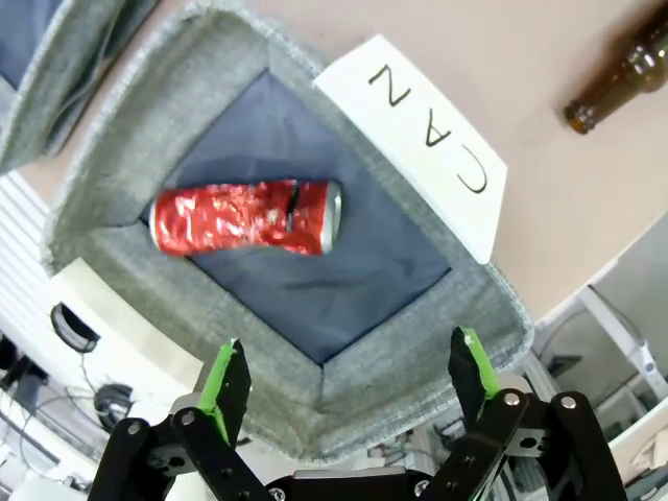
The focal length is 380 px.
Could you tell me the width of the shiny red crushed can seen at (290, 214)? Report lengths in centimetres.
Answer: approx. 4.2 centimetres
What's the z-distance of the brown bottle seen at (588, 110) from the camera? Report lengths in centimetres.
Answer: approx. 21.6 centimetres
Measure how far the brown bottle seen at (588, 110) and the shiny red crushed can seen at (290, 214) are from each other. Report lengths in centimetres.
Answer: approx. 22.8 centimetres
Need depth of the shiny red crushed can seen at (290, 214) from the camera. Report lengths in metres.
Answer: approx. 0.250 metres
